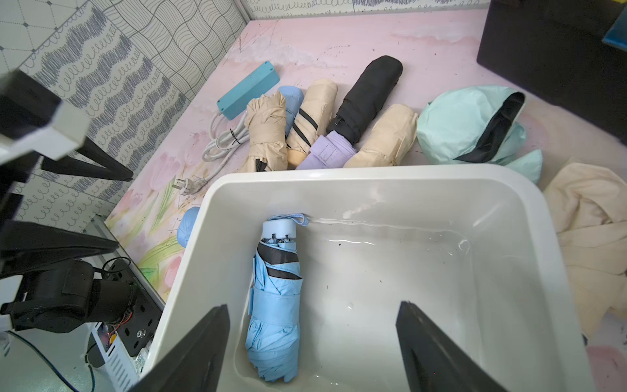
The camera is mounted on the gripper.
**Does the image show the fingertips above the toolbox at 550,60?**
No.

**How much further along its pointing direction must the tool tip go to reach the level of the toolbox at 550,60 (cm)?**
23.8 centimeters ahead.

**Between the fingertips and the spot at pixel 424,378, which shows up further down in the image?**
The spot at pixel 424,378 is further down in the image.

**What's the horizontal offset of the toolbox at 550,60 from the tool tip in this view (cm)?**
It comes to 28.4 centimeters right.

